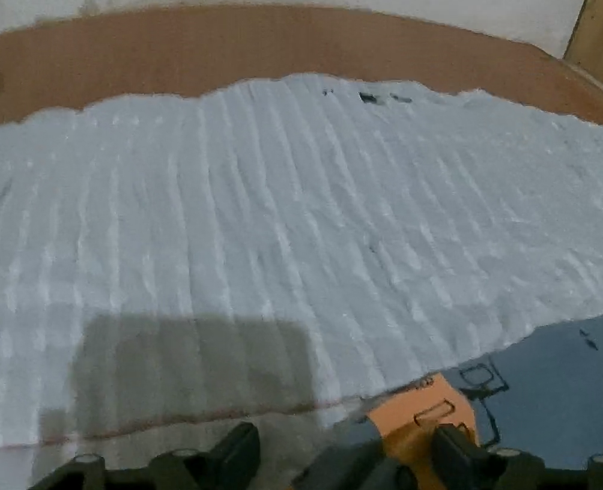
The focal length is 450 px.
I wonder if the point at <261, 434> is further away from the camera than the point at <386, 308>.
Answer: no
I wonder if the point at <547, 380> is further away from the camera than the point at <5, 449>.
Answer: yes
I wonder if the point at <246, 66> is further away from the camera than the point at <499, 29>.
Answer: no
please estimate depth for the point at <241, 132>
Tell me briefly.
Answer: 319 millimetres, roughly.
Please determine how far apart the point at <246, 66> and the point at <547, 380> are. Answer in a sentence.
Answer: I get 567 millimetres.
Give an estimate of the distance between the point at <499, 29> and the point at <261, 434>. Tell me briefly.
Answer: Roughly 1407 millimetres in a straight line.
